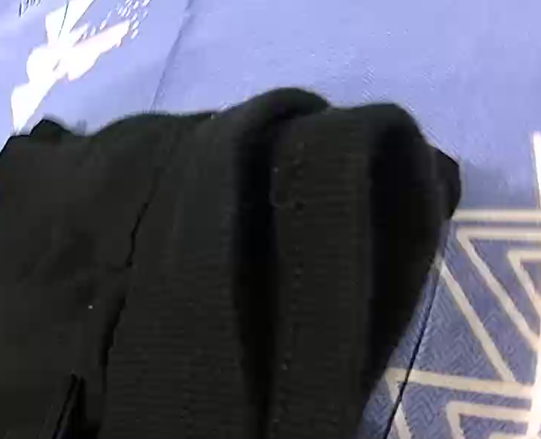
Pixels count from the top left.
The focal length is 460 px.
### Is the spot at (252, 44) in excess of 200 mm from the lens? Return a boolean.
True

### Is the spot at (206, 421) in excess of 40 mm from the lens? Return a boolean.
True

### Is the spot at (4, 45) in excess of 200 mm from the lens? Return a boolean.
True

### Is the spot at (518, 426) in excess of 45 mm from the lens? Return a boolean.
True

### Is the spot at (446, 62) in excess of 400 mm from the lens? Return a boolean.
False

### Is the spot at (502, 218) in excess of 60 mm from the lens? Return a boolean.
True

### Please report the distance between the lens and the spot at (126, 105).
281 mm

